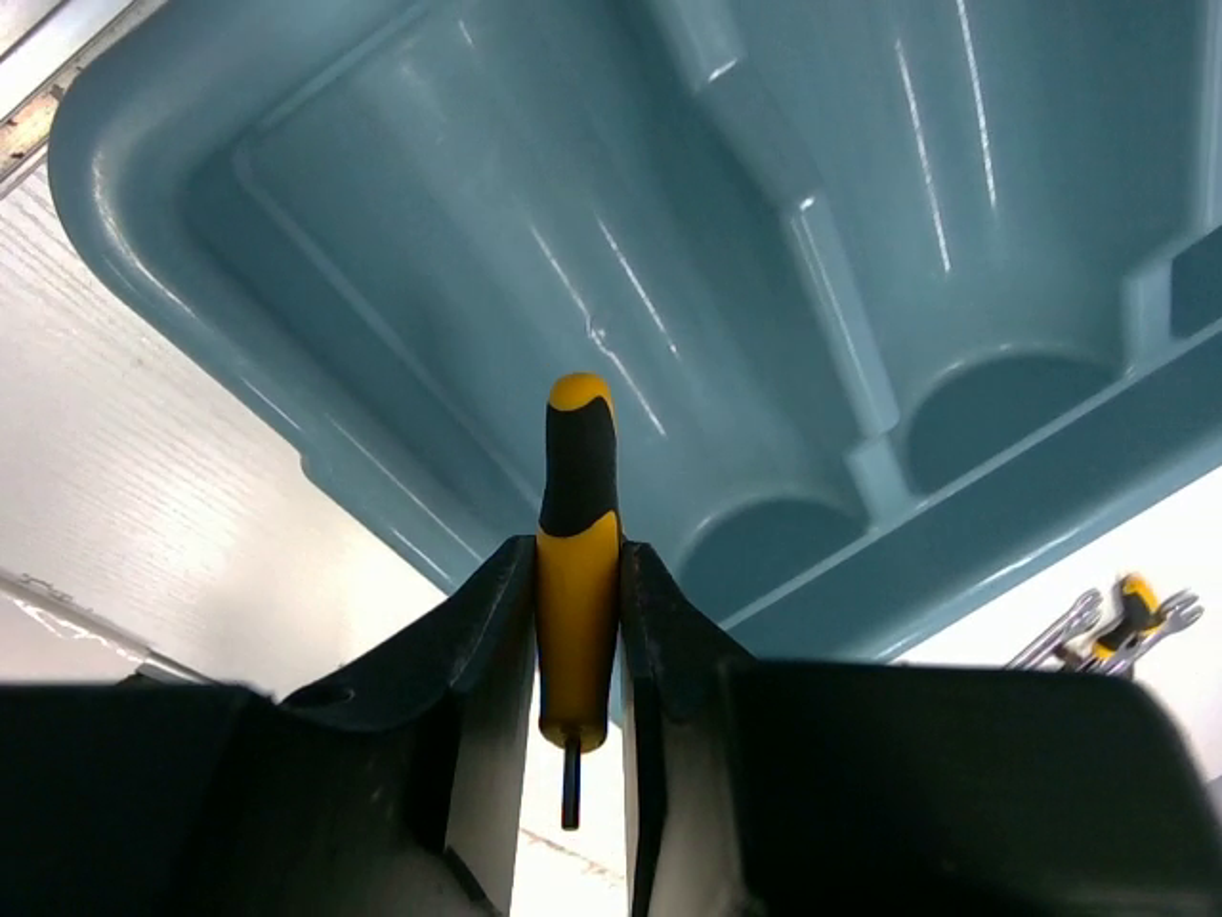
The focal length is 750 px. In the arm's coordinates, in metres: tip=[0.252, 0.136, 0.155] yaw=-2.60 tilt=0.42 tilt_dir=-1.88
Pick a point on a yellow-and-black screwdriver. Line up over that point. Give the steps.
Yellow-and-black screwdriver: pixel (579, 535)
Where the gripper would land: (575, 555)
Offset right in the picture ≈ -0.003 m
Offset up in the picture ≈ 0.013 m
Picture right, in the arm's axes = (cos(yaw), sin(yaw)) = (cos(-2.60), sin(-2.60)) = (-0.857, -0.516)
Picture up, in the arm's axes = (-sin(yaw), cos(yaw)) = (0.516, -0.857)
Move = offset right · picture right + offset up · picture up = -0.003 · (-0.857, -0.516) + 0.013 · (0.516, -0.857) = (0.009, -0.010) m
Goal = tip + move = (0.252, 0.136) + (0.009, -0.010) = (0.261, 0.126) m
Distance to move = √(0.009² + (-0.010)²) = 0.013 m
Lined up already (within 0.02 m)? 0.013 < 0.02, so yes
